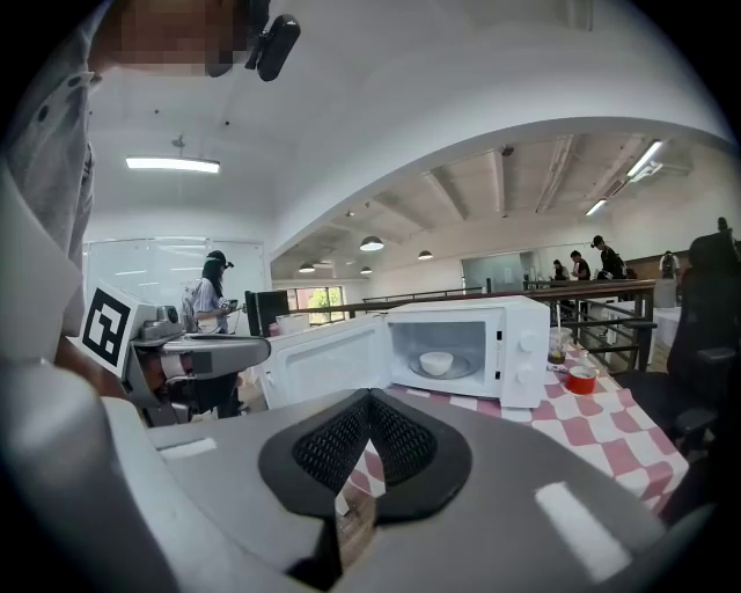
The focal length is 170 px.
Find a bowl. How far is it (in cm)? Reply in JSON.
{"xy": [438, 364], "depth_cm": 48.3}
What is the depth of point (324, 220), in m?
2.193
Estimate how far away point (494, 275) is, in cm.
504.7
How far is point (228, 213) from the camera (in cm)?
245.3
